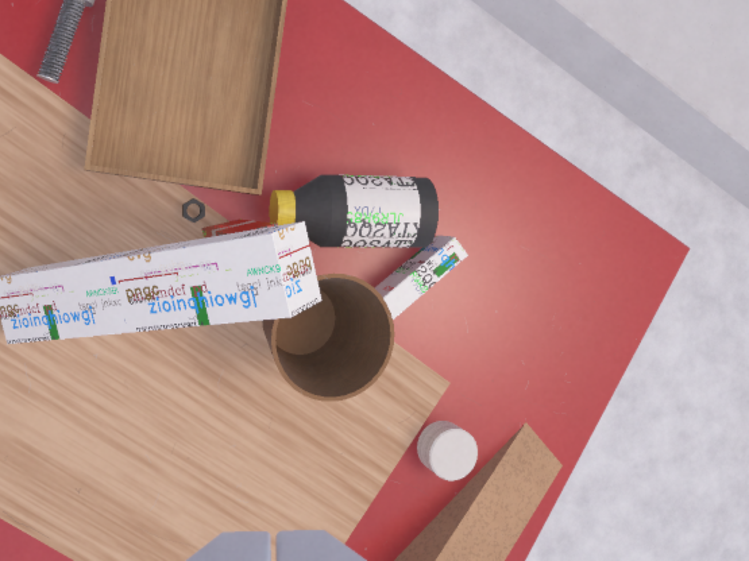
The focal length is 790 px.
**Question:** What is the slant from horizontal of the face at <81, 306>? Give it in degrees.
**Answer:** 45 degrees.

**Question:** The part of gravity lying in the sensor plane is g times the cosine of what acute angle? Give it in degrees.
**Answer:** 69 degrees.

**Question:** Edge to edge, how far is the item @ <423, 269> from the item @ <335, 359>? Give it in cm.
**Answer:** 1.5 cm.

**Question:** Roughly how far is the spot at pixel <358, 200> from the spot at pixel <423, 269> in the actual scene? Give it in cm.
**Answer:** 8.3 cm.

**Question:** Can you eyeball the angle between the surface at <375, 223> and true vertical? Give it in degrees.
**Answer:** 72 degrees.

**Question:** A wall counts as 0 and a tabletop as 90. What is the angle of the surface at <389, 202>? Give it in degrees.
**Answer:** 75 degrees.

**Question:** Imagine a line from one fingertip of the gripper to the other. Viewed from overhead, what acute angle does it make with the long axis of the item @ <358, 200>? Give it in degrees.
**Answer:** 1 degree.

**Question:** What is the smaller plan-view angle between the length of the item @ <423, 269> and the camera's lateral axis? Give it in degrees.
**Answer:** 37 degrees.

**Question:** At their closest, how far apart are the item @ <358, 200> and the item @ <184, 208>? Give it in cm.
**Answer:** 4.9 cm.

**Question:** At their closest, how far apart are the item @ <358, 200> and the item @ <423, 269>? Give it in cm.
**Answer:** 0.8 cm.

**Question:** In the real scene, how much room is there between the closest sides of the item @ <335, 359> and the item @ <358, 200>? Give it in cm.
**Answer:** 2.3 cm.

